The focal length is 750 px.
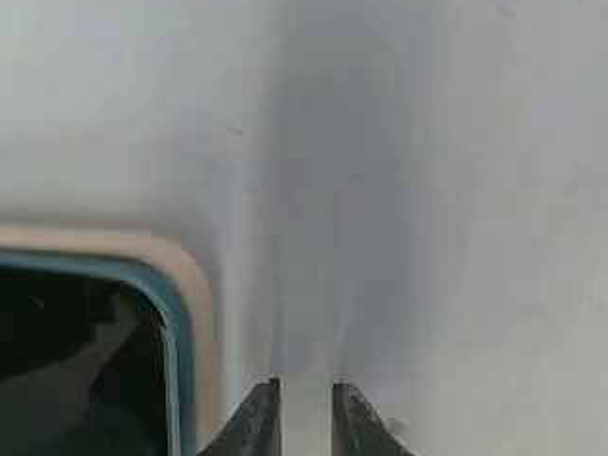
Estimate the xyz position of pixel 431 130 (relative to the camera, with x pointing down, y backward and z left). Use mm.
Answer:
(-17, -137, -23)

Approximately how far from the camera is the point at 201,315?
0.476 feet

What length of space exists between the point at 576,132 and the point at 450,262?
0.03 m

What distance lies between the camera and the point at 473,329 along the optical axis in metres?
0.14

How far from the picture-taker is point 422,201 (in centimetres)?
14.0

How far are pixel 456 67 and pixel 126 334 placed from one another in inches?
3.03

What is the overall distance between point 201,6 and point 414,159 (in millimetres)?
47

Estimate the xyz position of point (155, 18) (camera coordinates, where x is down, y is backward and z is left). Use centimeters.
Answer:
(-3.8, -14.1, 2.7)

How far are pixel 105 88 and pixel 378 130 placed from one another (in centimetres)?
5.2

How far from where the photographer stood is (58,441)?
0.479ft

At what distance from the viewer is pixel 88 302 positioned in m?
0.14

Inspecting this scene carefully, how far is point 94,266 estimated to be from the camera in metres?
0.14

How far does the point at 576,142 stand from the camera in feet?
0.44

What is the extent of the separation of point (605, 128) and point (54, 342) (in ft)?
0.36

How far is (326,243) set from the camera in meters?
0.14

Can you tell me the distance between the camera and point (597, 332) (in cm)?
14.0

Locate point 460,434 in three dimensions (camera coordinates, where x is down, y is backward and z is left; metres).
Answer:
(0.042, -0.148, -0.032)
